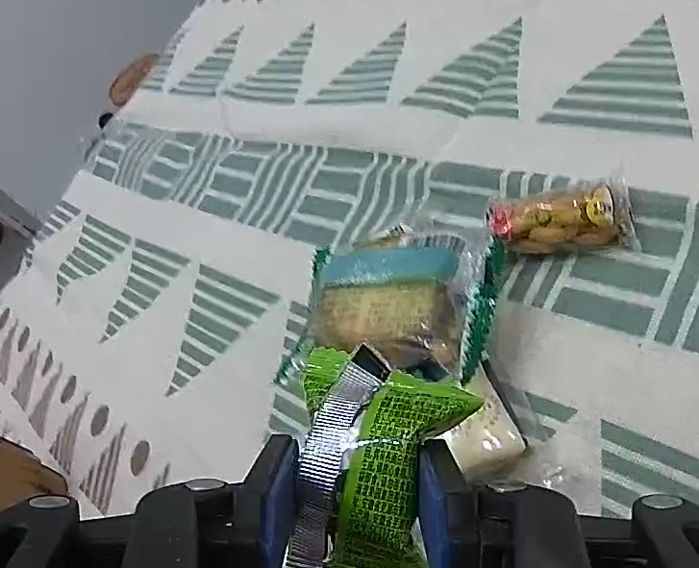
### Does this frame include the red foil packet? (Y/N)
N.

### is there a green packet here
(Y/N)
Y.

